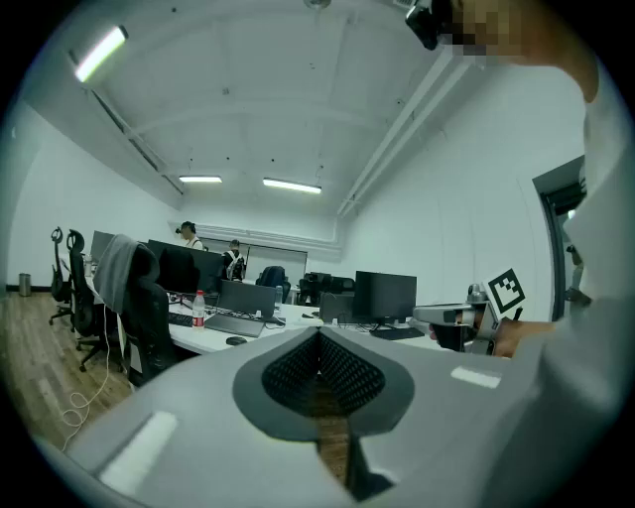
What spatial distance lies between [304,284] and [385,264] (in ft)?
6.037

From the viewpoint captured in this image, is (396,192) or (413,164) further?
(396,192)

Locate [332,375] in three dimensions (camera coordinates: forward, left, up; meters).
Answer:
(0.085, -0.011, -0.083)

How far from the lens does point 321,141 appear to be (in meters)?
2.312

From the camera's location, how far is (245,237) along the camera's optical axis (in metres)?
3.903

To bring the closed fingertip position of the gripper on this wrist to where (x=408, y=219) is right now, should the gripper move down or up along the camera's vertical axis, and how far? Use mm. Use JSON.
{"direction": "up", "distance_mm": 483}

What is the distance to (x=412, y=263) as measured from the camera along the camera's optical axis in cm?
153.9

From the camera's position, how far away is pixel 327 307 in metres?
1.149

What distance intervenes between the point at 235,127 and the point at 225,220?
2.489 metres

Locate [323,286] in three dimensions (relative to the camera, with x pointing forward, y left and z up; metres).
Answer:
(2.632, -0.137, -0.582)

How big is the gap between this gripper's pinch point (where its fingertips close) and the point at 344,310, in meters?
1.146

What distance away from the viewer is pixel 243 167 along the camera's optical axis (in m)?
2.995

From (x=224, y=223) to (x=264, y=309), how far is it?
3.679 metres

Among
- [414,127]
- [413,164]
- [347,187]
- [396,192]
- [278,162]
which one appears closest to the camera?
[414,127]

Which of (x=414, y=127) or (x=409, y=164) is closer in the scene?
(x=414, y=127)

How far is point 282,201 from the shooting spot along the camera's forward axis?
4013 millimetres

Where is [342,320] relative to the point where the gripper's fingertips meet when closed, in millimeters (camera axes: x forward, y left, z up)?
(1037, -208, -495)

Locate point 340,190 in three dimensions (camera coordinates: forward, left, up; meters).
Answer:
(3.539, -0.611, 1.567)

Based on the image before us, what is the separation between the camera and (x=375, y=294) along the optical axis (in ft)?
3.605

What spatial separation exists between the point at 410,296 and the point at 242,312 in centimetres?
139.7

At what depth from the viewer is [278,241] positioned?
4.018 meters

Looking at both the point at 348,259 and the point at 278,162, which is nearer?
the point at 278,162

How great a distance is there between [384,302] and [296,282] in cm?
330.0

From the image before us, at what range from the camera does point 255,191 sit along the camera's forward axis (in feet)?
12.736

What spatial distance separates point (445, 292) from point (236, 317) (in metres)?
1.684

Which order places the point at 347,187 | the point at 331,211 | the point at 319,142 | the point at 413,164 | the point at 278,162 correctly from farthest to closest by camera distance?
the point at 331,211, the point at 347,187, the point at 278,162, the point at 319,142, the point at 413,164

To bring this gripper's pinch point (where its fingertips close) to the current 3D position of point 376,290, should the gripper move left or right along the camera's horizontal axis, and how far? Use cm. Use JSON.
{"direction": "right", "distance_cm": 46.3}
